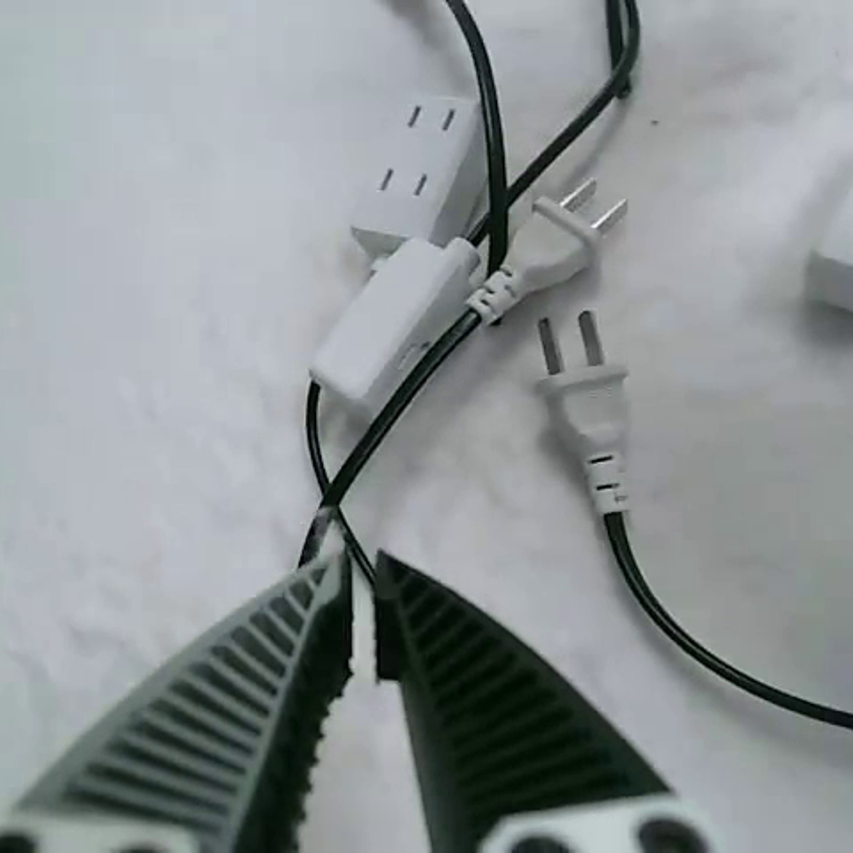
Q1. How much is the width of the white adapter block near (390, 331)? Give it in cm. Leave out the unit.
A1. 2.1

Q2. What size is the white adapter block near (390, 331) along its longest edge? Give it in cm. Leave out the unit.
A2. 5.1

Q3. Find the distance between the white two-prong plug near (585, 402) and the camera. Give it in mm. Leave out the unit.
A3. 198

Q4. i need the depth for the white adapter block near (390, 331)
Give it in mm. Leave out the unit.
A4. 193

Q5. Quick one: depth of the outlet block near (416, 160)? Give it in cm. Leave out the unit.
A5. 21.8

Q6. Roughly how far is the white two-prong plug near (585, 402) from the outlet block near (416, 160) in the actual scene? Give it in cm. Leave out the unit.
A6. 7.9

